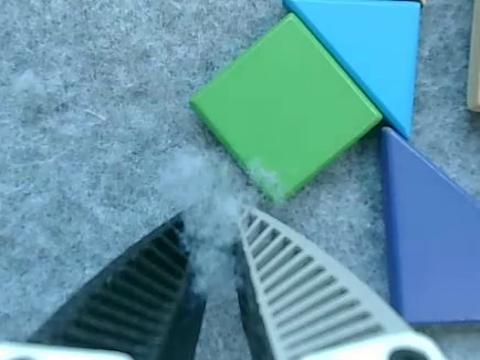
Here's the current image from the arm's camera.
Tell me how wide the green square is.
Answer: 3.4 cm
Where along the depth axis is the large dark blue triangle at (459, 266), counting from the camera?
Answer: 11.5 cm
Let me check the distance from the large dark blue triangle at (459, 266) to the light blue triangle at (371, 36).
Answer: 5.7 cm
